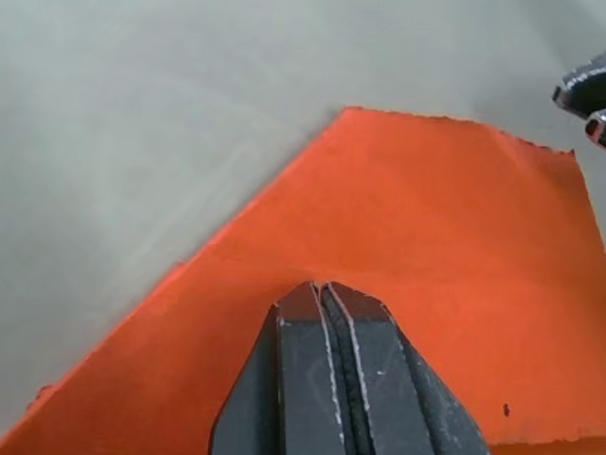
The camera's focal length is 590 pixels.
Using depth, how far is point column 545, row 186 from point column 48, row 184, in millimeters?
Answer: Best guess: 117 mm.
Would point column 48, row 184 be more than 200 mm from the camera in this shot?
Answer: no
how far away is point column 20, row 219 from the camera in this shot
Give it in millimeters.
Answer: About 88 mm from the camera.
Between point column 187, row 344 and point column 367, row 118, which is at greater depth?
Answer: The more distant is point column 367, row 118.
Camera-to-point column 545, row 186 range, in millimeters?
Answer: 151 mm or so.
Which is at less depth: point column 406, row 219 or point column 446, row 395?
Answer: Point column 446, row 395, it seems.
